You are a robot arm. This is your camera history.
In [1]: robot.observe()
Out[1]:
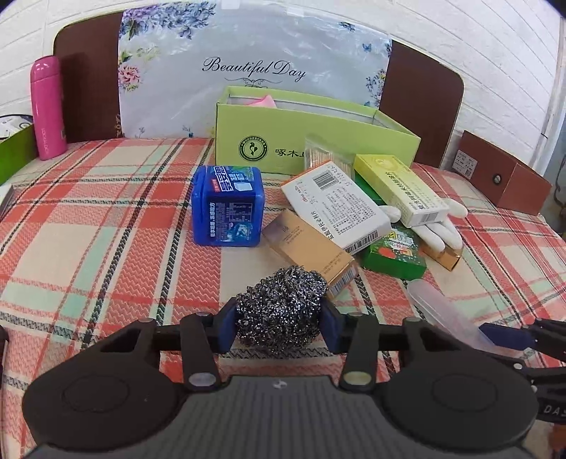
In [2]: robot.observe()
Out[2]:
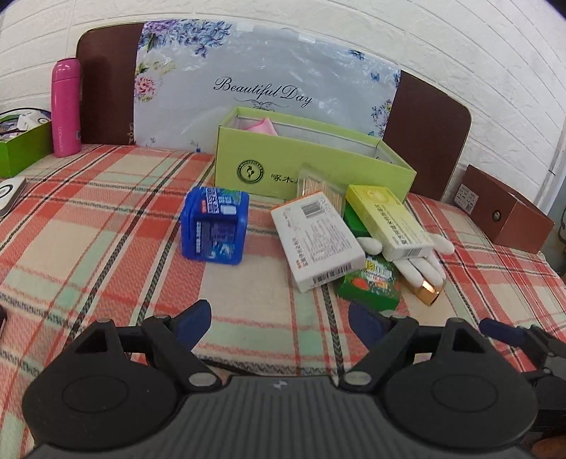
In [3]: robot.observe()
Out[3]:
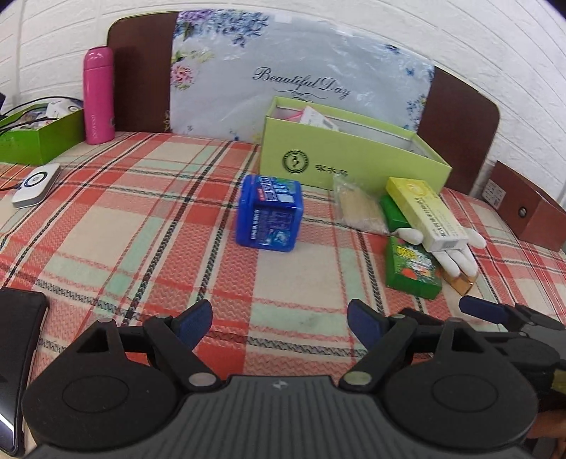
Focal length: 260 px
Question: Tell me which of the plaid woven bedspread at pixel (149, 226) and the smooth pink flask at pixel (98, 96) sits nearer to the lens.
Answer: the plaid woven bedspread

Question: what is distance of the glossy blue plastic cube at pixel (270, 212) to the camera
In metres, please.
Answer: about 0.224 meters

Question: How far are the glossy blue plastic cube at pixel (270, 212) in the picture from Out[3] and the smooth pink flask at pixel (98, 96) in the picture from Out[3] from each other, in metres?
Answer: about 0.423 meters

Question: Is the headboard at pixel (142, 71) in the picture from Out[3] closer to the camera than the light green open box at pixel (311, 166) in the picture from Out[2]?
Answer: no

